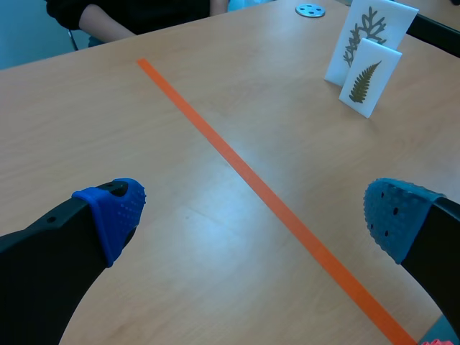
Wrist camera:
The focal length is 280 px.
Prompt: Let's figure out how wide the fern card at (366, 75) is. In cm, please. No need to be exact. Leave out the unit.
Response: 6

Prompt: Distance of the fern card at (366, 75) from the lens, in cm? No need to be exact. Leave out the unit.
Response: 44

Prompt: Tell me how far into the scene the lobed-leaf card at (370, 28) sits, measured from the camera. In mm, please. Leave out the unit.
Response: 436

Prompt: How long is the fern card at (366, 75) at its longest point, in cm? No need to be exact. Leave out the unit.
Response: 10

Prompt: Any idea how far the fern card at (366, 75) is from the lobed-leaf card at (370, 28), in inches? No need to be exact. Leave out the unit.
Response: 3

